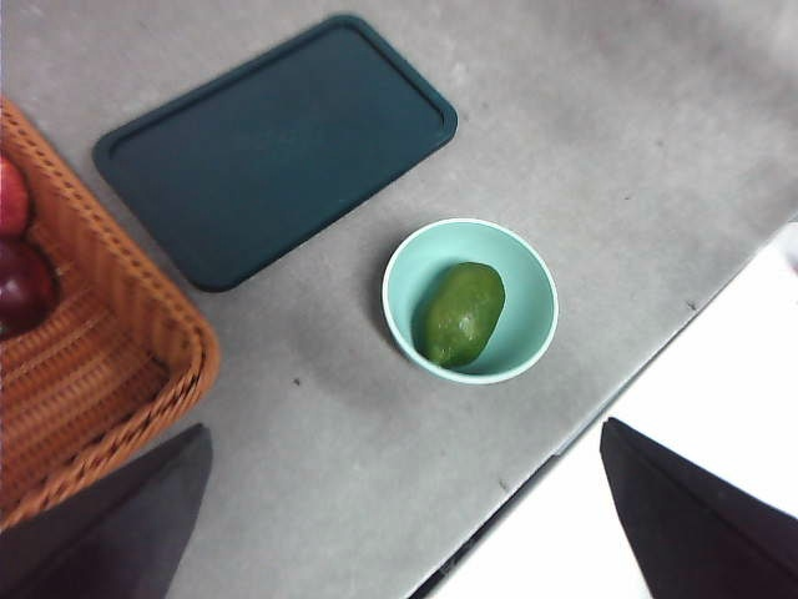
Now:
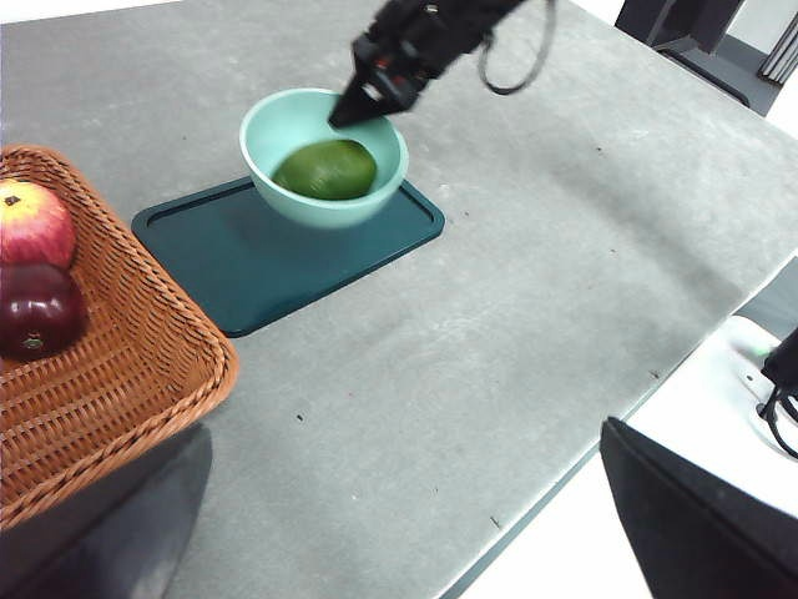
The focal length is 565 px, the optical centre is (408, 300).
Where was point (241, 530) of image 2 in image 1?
[243, 508]
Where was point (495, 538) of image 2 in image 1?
[501, 501]
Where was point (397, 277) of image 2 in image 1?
[401, 201]
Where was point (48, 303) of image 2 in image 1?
[4, 288]
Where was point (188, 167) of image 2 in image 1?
[151, 68]
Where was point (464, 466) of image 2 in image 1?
[472, 426]
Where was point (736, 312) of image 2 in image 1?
[794, 219]
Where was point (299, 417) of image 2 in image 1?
[297, 381]
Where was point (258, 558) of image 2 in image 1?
[262, 535]
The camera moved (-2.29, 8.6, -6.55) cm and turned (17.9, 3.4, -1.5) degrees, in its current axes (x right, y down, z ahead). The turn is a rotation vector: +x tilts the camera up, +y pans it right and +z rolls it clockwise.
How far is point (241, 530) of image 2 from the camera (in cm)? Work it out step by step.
In image 1: (243, 508)
Lens distortion: small
Without the rotation = (243, 508) rotated by (-17.9, -3.4, 1.5) degrees = (160, 745)
Shift in y = 745 - 530 = 215 px
Pixels from centre = 745 - 300 = 445 px
Depth = (focal length * move down - pixels from centre * move ahead) / shift = (565 * 8.6 - 445 * (-6.55)) / 215 = (4859 - (-2914.75)) / 215 = 7773.75 / 215 = 36.2 cm
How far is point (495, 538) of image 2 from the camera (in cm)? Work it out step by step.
In image 1: (501, 501)
Lens distortion: small
Without the rotation = (501, 501) rotated by (-17.9, -3.4, 1.5) degrees = (472, 733)
Shift in y = 733 - 538 = 195 px
Pixels from centre = 733 - 300 = 433 px
Depth = (focal length * move down - pixels from centre * move ahead) / shift = (565 * 8.6 - 433 * (-6.55)) / 195 = (4859 - (-2836.15)) / 195 = 7695.15 / 195 = 39.5 cm
